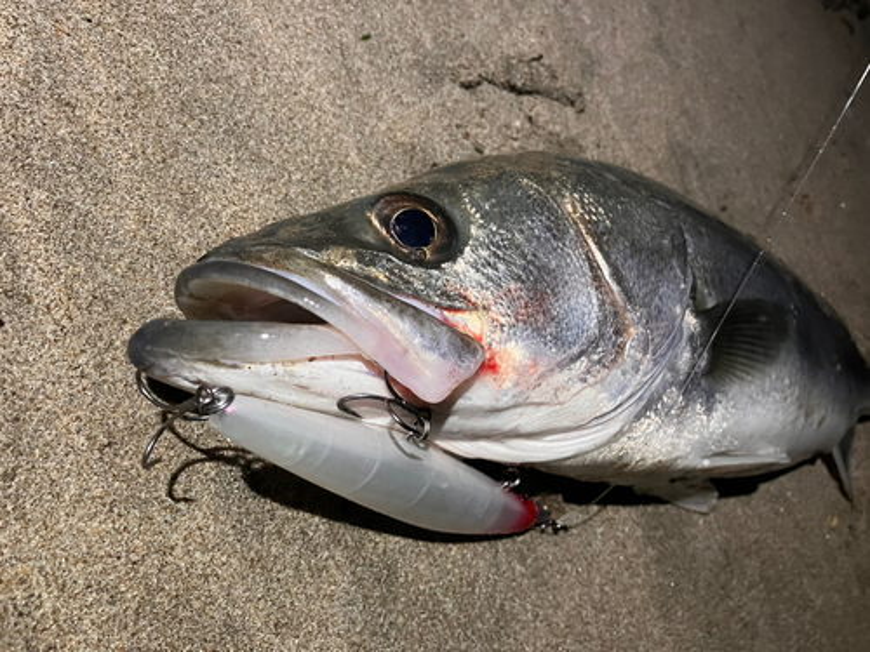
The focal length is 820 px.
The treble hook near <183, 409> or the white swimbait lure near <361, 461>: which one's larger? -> the white swimbait lure
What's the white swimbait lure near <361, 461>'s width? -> 25 mm
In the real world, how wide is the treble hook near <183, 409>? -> 20 mm
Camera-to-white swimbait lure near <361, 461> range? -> 279 mm
